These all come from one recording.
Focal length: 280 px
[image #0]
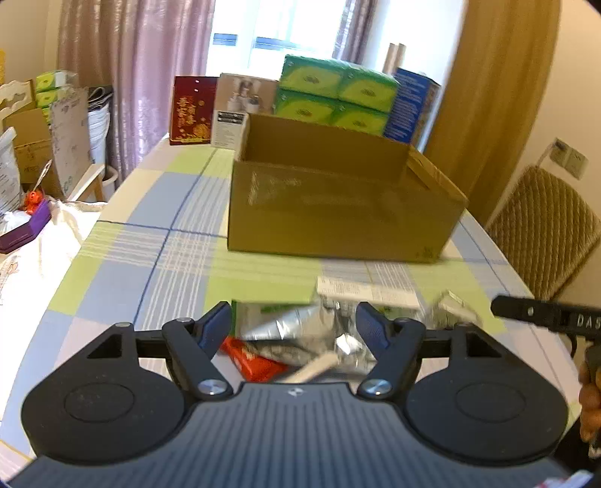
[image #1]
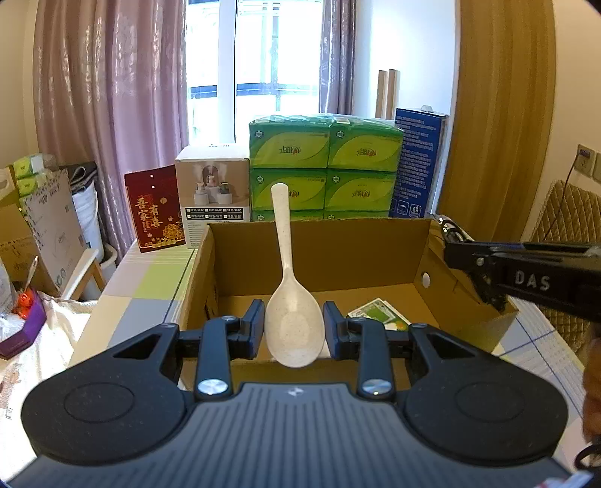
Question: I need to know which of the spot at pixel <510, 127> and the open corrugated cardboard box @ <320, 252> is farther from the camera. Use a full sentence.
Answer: Comparing the open corrugated cardboard box @ <320, 252> and the spot at pixel <510, 127>, the more distant object is the spot at pixel <510, 127>.

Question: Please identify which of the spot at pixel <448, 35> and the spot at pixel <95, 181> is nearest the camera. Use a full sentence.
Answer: Comparing how far the spot at pixel <448, 35> and the spot at pixel <95, 181> are from the camera, the nearer is the spot at pixel <448, 35>.

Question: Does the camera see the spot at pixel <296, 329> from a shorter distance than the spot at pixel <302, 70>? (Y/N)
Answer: Y

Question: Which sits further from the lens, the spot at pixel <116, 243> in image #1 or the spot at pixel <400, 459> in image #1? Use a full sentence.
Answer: When the spot at pixel <400, 459> in image #1 and the spot at pixel <116, 243> in image #1 are compared by camera distance, the farther is the spot at pixel <116, 243> in image #1.

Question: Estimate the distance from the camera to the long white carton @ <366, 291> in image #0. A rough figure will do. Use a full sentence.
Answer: Looking through the camera, the long white carton @ <366, 291> in image #0 is about 298 millimeters away.

